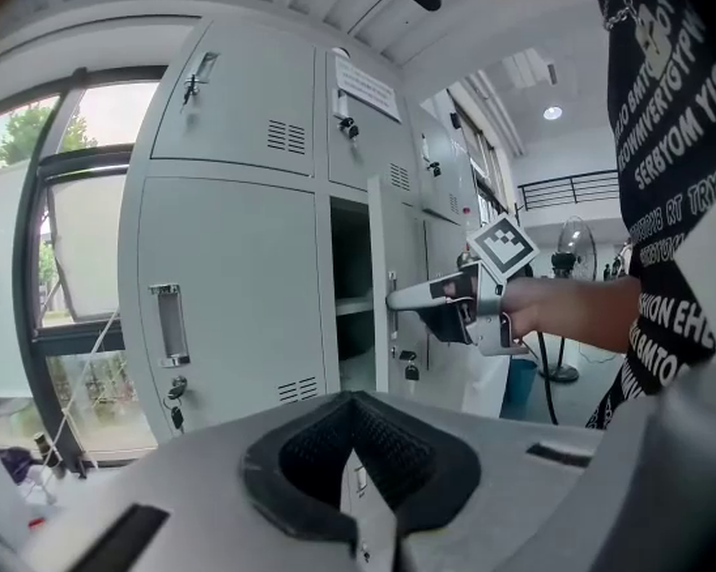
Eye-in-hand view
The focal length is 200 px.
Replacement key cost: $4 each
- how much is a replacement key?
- A replacement key is $4.
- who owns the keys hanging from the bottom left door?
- Can't tell who owns them from the photo.
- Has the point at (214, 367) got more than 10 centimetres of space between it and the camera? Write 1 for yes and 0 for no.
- 1
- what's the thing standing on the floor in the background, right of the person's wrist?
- a standing fan
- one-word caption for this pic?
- Lockers
